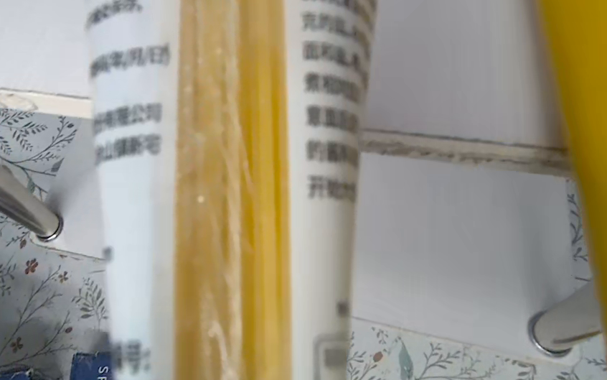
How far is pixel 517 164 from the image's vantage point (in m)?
0.173

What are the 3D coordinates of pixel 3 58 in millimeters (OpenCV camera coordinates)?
(-140, -57, 203)

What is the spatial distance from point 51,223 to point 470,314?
1.287 feet

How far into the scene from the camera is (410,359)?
47.6 cm

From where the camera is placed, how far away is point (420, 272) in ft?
1.445

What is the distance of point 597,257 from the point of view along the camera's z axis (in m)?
0.138

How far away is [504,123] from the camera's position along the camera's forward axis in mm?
171

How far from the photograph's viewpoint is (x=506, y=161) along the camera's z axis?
0.561 feet

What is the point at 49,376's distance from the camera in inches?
19.15

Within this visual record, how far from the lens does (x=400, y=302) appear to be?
1.416 feet

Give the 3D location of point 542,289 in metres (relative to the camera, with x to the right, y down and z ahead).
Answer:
(0.186, 0.070, 0.430)

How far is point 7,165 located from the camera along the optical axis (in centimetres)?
59.3

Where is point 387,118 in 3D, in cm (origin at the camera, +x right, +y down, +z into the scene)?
(2.8, -2.5, 17.5)
